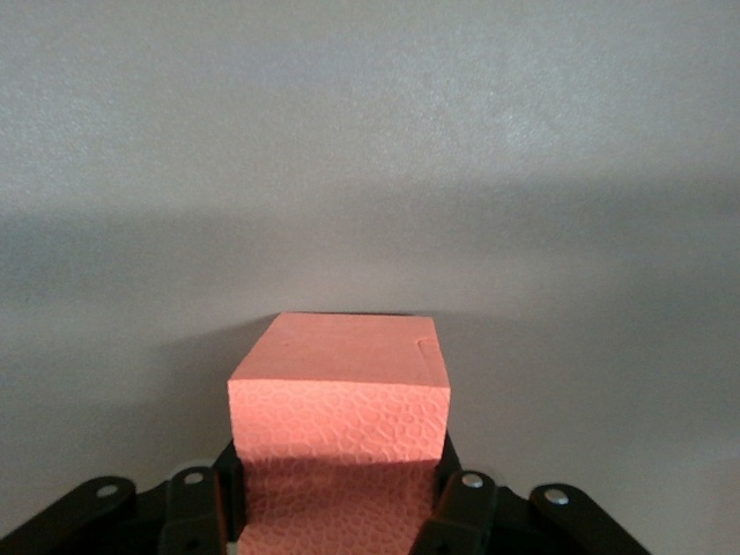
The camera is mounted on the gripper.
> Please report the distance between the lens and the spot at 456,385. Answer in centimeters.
About 19.5 cm.
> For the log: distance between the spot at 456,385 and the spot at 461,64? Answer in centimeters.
About 12.9 cm.
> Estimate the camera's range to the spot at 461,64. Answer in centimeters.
About 16.4 cm.
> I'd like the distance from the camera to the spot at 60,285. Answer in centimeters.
About 15.9 cm.
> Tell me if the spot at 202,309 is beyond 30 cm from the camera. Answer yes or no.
No.
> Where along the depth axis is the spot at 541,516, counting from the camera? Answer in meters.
About 0.103 m.
